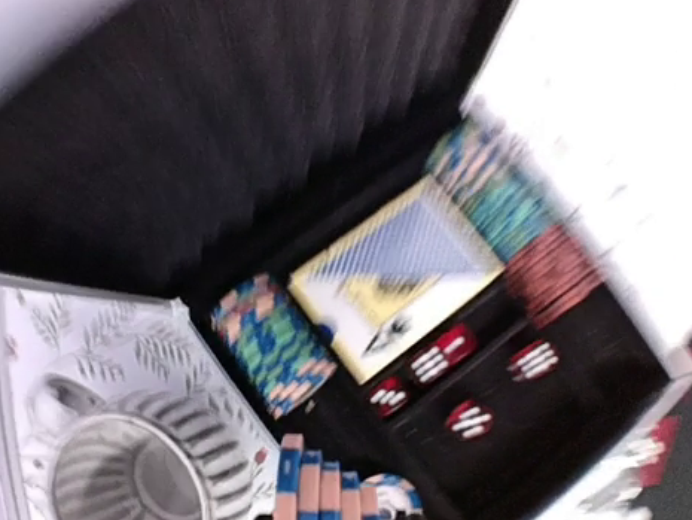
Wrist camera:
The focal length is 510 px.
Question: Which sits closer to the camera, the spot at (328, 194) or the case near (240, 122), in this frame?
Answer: the case near (240, 122)

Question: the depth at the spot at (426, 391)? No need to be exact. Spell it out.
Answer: twenty-six centimetres

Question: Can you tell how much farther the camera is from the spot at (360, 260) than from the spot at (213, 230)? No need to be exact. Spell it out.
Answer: five centimetres

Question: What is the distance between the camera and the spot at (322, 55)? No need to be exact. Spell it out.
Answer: fifteen centimetres

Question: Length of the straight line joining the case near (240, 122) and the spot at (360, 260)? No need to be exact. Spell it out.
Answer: twelve centimetres

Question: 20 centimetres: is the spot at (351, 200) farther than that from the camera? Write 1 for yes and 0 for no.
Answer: 1

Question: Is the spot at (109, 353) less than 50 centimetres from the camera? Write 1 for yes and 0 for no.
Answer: 1

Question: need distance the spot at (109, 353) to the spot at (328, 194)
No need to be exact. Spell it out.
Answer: seventeen centimetres

